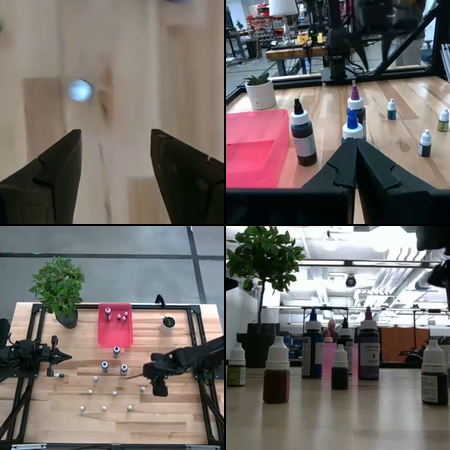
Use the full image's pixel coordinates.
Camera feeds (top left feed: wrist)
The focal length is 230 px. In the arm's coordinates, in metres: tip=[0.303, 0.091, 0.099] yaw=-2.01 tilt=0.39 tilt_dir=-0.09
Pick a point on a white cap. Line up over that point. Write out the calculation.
White cap: pixel (78, 89)
Spot straight below the gripper: (123, 119)
Error right in the picture ≈ -0.035 m
Error up in the picture ≈ 0.027 m
Picture right, in the arm's axes = (cos(yaw), sin(yaw)) = (cos(-2.01), sin(-2.01)) = (-0.425, -0.905)
Picture up, in the arm's axes = (-sin(yaw), cos(yaw)) = (0.905, -0.425)
Move = error right · picture right + error up · picture up = -0.035 · (-0.425, -0.905) + 0.027 · (0.905, -0.425) = (0.039, 0.020) m
Goal = tip + move = (0.303, 0.091) + (0.039, 0.020) = (0.342, 0.111) m
Distance to move = √(0.039² + 0.020²) = 0.044 m
Already lined up (within 0.02 m)? 0.044 ≥ 0.02, so no
